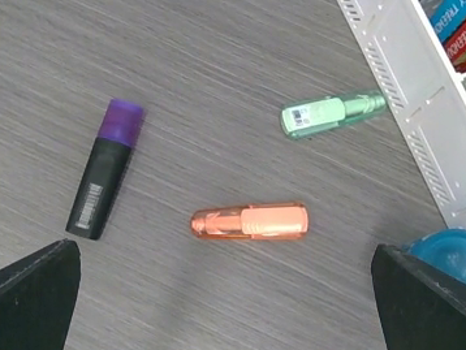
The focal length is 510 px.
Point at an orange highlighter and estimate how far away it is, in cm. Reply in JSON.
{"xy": [249, 223], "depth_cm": 36.8}
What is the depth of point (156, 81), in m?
0.403
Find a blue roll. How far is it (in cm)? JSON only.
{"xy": [461, 262], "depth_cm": 31.3}
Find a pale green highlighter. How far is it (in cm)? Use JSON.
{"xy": [332, 115], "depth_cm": 39.3}
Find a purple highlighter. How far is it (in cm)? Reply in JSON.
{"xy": [106, 167], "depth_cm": 36.8}
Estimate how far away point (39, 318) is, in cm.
11.9
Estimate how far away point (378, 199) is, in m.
0.395
